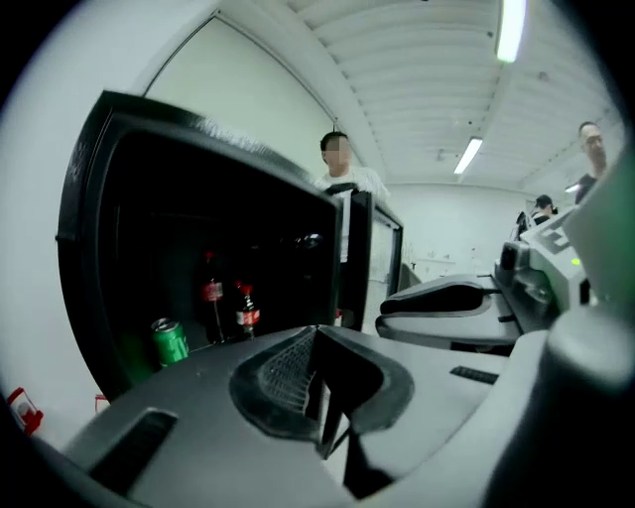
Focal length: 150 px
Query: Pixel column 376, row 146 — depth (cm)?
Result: 262.0
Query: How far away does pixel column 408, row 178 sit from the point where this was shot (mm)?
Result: 3528
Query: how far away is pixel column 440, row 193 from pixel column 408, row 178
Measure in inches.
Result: 38.5
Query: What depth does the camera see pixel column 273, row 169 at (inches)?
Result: 7.1
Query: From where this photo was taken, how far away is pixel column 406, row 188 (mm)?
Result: 3684
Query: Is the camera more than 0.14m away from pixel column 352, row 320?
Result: Yes.
